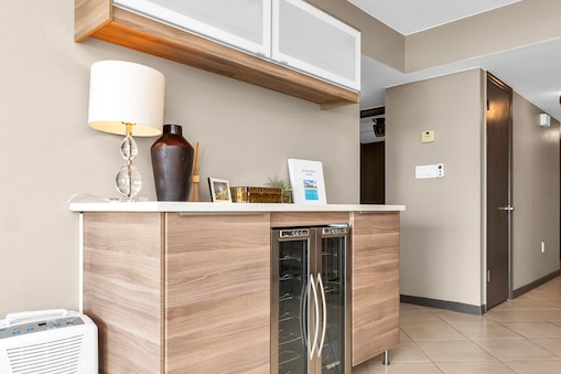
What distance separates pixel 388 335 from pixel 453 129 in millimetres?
2259

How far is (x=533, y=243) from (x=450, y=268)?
188cm

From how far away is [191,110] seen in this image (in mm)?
2272

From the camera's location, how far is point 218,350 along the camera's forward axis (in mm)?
1586

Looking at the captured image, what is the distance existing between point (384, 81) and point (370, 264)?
7.97ft

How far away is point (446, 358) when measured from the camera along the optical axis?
8.66ft

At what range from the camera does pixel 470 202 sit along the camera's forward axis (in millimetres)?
3746

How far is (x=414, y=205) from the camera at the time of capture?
4155 mm

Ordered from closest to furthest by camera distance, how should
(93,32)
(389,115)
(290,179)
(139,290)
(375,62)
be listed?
1. (139,290)
2. (93,32)
3. (290,179)
4. (375,62)
5. (389,115)

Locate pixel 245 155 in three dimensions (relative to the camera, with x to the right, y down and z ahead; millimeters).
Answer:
(-210, -193, 2526)

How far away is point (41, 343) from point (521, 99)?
511cm

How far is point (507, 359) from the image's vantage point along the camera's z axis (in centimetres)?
259

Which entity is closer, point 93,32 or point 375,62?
point 93,32

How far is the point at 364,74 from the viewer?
13.0ft

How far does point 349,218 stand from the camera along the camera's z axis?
7.41 feet

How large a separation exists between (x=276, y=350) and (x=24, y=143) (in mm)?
1365

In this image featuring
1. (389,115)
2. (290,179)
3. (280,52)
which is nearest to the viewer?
(280,52)

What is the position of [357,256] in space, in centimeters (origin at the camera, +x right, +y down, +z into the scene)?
(43, 39, 228)

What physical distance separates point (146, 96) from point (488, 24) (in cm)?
296

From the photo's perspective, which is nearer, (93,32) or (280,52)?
(93,32)

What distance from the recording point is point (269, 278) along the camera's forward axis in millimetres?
1793

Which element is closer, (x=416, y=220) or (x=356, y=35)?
(x=356, y=35)

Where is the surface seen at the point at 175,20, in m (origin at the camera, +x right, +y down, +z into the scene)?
(-0.45, -0.72, 1.85)
